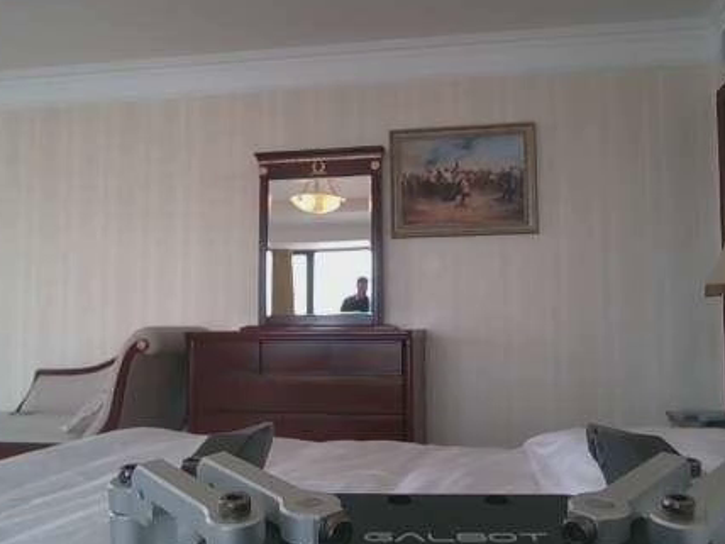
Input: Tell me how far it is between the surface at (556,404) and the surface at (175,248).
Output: 2.3m
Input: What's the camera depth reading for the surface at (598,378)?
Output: 3.3m
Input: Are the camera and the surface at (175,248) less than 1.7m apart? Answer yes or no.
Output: no
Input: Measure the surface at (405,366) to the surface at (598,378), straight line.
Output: 1.0m
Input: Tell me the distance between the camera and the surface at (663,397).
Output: 3.2m
